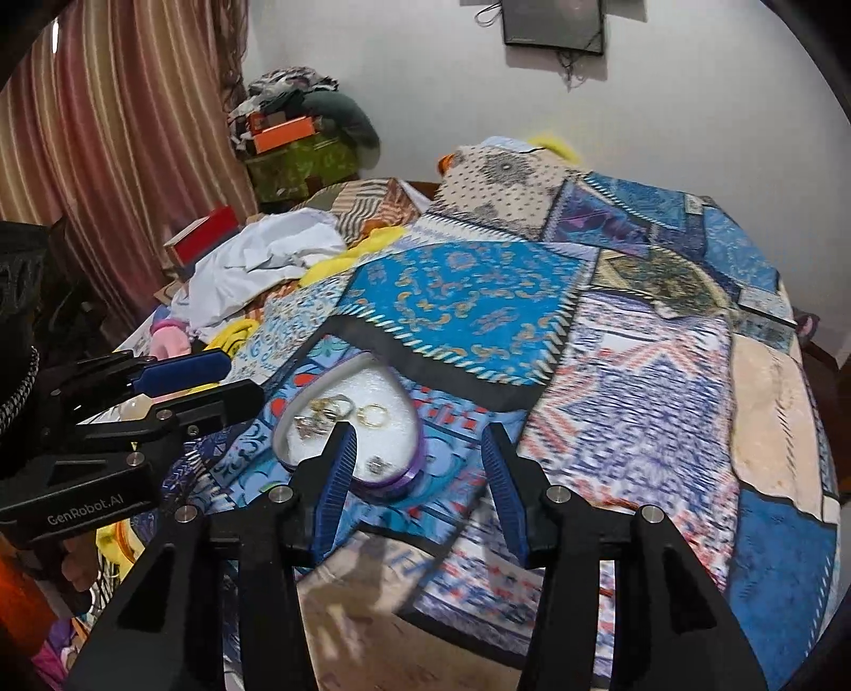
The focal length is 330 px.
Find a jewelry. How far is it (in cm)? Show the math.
Location: (379, 418)
Edges: (356, 415), (389, 415)
Apparent span = 389 − 356 = 33 px
Physical span ≈ 2.2 cm
Depth = focal length × physical span / apparent span = 330 × 2.2 / 33 = 22.0 cm
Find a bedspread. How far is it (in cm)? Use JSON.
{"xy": [607, 318], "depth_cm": 27.0}
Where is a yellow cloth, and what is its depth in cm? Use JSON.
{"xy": [379, 238], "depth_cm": 57.7}
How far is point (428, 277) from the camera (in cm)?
33.5
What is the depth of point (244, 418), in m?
0.130
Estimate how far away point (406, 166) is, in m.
1.528
